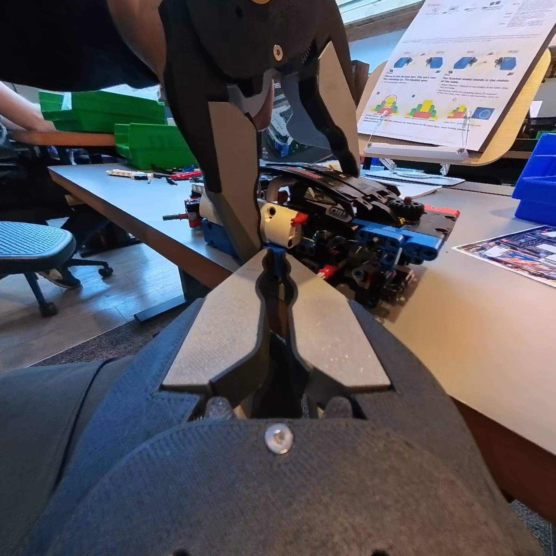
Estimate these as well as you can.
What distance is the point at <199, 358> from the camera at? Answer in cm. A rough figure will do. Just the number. 7
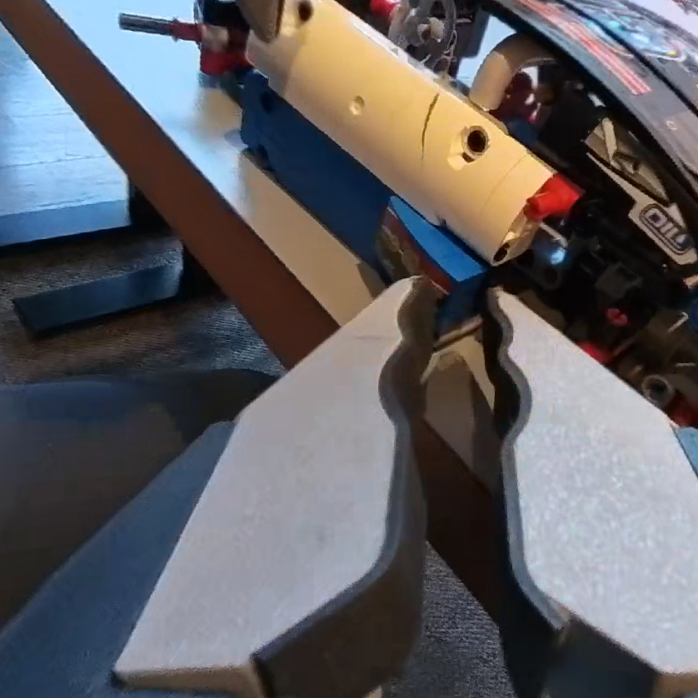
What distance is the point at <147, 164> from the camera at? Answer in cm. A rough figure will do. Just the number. 23
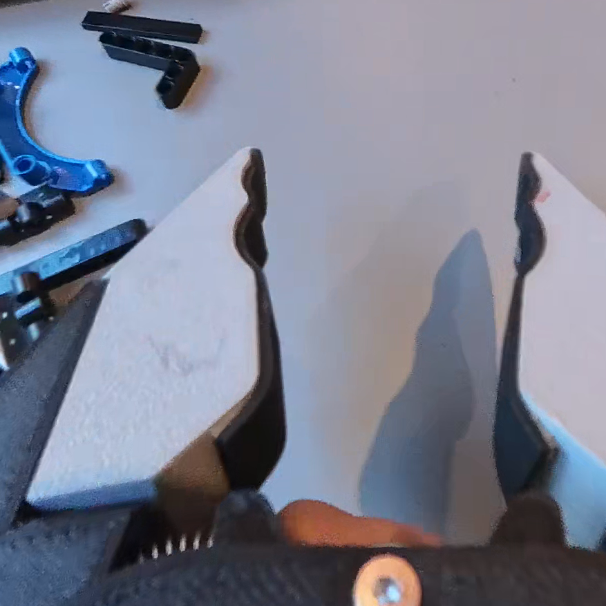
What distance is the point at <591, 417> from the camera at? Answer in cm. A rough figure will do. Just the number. 7
